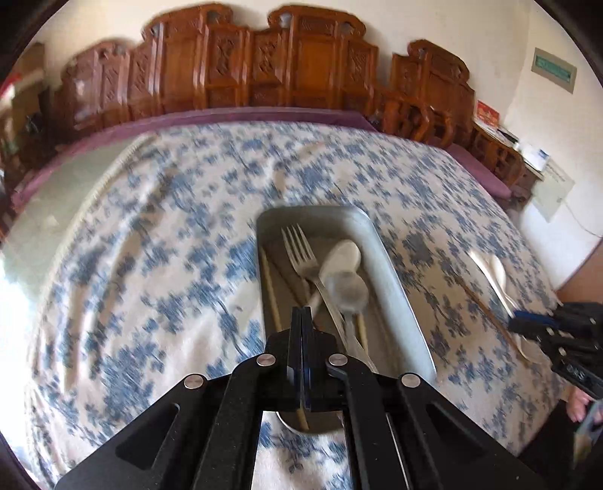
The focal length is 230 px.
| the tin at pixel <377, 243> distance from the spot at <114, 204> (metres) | 0.402 |
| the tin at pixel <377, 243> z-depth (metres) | 0.225 |
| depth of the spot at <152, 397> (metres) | 0.145 |
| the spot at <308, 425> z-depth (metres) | 0.151 |
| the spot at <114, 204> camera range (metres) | 0.289 |
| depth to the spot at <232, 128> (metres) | 0.501 |
